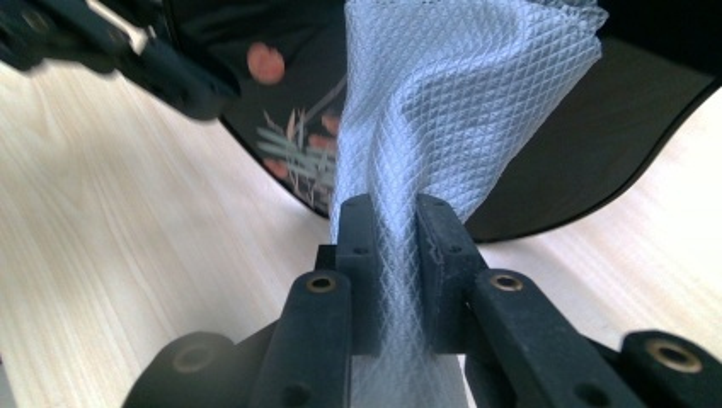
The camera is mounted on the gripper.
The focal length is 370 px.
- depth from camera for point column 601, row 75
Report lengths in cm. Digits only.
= 11.9
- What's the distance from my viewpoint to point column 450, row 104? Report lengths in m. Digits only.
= 0.097
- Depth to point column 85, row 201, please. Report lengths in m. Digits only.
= 0.249
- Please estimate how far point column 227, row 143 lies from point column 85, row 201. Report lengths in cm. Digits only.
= 10.1
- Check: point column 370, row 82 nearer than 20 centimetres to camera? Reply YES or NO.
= YES.
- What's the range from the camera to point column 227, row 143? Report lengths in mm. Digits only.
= 262
